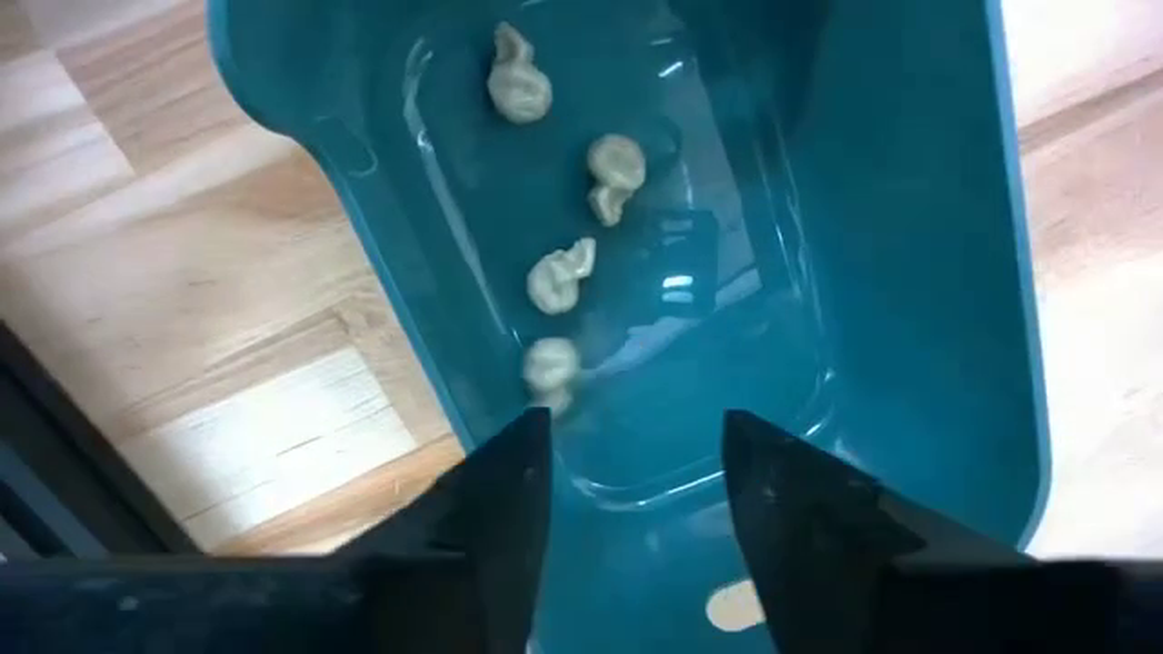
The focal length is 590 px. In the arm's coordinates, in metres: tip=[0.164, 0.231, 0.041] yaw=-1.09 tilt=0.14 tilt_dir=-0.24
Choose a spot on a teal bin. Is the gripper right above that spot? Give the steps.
Teal bin: at (909, 273)
Spot straight below the gripper: (610, 363)
Error right in the image ≈ 0.059 m
Error up in the image ≈ 0.028 m
Image right, in the arm's axes = (cos(yaw), sin(yaw)) = (cos(-1.09), sin(-1.09)) = (0.462, -0.887)
Image up, in the arm's axes = (-sin(yaw), cos(yaw)) = (0.887, 0.462)
Move = error right · image right + error up · image up = 0.059 · (0.462, -0.887) + 0.028 · (0.887, 0.462) = (0.052, -0.039) m
Target = tip + move = (0.164, 0.231) + (0.052, -0.039) = (0.216, 0.192) m
Distance to move = √(0.052² + (-0.039)²) = 0.065 m
Lined up (within 0.02 m)? 0.065 ≥ 0.02, so no
